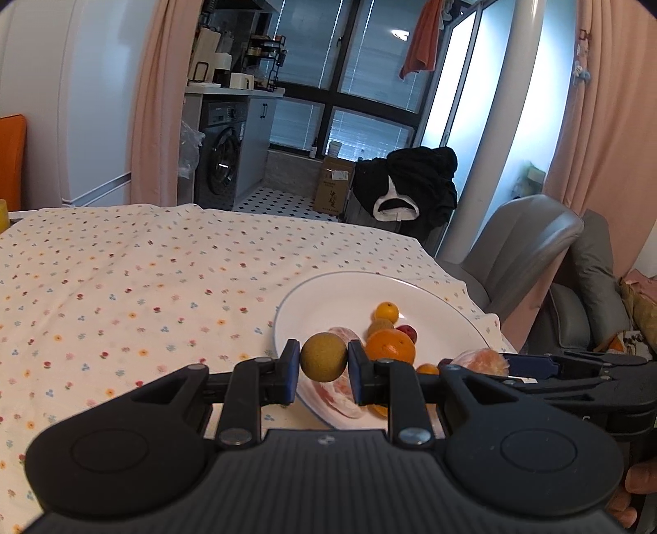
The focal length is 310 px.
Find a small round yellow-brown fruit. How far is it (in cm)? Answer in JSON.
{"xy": [377, 325], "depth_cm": 27.7}
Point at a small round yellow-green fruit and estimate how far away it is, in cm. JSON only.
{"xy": [322, 360], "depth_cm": 13.7}
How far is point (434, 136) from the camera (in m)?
1.93
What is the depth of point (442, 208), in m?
1.11
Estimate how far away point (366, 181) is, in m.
1.14
